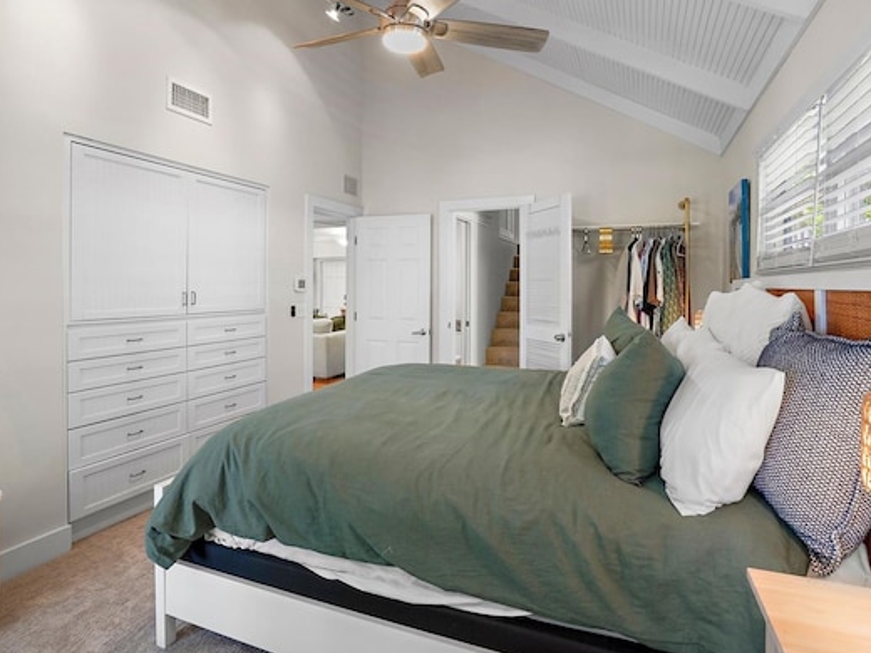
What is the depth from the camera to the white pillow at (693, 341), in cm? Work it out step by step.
Edges: (678, 319), (712, 358)
Actual span parallel to the image plane ≈ 19.4 cm
Apparent span = sqrt((712 - 678)^2 + (358 - 319)^2) = 52 px
Focal length ≈ 480 px
Distance from the camera = focal length * actual span / apparent span = 480 * 19.4 / 52 = 179.1 cm
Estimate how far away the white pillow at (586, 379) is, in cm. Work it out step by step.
Edges: (604, 335), (561, 424)
Actual span parallel to the image plane ≈ 37.5 cm
Apparent span = sqrt((604 - 561)^2 + (424 - 335)^2) = 99 px
Distance from the camera = focal length * actual span / apparent span = 480 * 37.5 / 99 = 181.8 cm
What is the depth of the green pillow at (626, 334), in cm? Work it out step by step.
Edges: (615, 353), (648, 329)
Actual span parallel to the image plane ≈ 16.7 cm
Apparent span = sqrt((648 - 615)^2 + (353 - 329)^2) = 41 px
Distance from the camera = focal length * actual span / apparent span = 480 * 16.7 / 41 = 195.5 cm
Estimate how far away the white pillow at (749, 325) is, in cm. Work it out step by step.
Edges: (700, 324), (810, 324)
Actual span parallel to the image plane ≈ 36.7 cm
Apparent span = 810 - 700 = 110 px
Distance from the camera = focal length * actual span / apparent span = 480 * 36.7 / 110 = 160.1 cm
